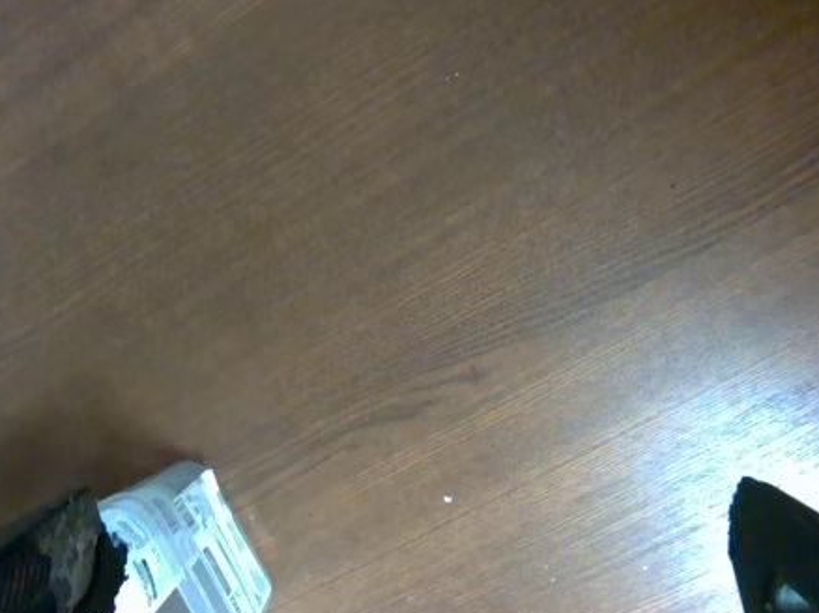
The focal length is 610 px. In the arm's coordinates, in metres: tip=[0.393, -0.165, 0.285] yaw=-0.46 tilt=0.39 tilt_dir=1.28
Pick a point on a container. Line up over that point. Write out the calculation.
Container: pixel (197, 589)
Where the gripper would land: (426, 333)
Offset right in the image ≈ -0.118 m
Offset up in the image ≈ -0.129 m
Image right, in the arm's axes = (cos(yaw), sin(yaw)) = (cos(-0.46), sin(-0.46)) = (0.896, -0.444)
Image up, in the arm's axes = (-sin(yaw), cos(yaw)) = (0.444, 0.896)
Move = offset right × image right + offset up × image up = -0.118 × (0.896, -0.444) + (-0.129) × (0.444, 0.896) = (-0.163, -0.063) m
Target = tip + move = (0.393, -0.165) + (-0.163, -0.063) = (0.230, -0.228) m
Length of the move = √((-0.163)² + (-0.063)²) = 0.175 m
Lined up already (within 0.02 m)? 0.175 ≥ 0.02, so no
